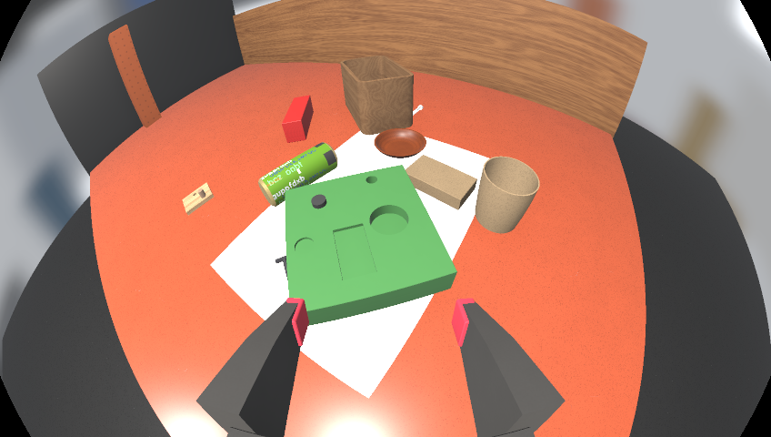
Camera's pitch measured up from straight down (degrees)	41
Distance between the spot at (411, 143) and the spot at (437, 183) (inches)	5.7
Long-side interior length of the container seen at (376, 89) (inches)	7.6
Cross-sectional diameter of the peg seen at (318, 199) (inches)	0.8
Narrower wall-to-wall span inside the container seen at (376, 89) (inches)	4.1
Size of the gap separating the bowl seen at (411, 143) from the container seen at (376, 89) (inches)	1.0
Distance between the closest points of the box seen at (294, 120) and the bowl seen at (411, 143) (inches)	6.4
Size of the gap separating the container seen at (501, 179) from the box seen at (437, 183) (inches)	0.6
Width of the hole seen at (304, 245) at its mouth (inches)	1.0
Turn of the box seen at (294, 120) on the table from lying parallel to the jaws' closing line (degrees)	84
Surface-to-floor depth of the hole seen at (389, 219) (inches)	0.6
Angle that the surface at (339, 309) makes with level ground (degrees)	90
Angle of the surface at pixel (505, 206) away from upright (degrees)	3
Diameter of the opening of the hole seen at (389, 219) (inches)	1.9
